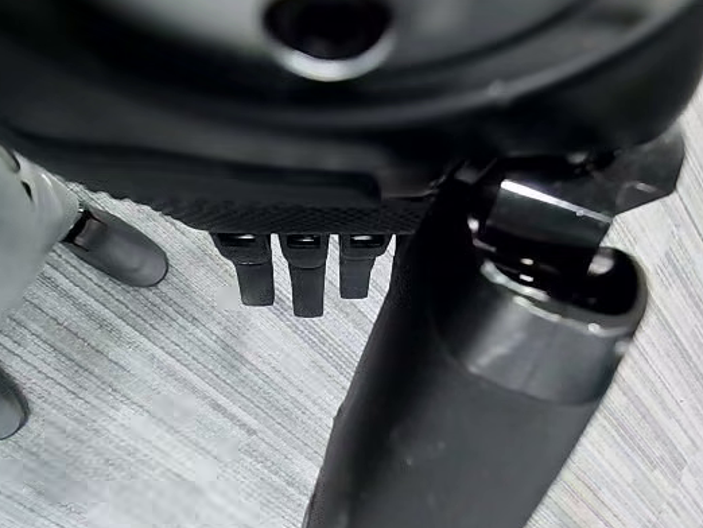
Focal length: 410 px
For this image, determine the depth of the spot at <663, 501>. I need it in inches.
42 inches
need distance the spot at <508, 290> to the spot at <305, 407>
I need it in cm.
61 centimetres
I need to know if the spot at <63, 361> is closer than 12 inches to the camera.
No
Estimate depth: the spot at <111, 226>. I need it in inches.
19 inches
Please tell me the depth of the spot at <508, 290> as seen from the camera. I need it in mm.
60 millimetres
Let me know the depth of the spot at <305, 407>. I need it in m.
0.62 metres
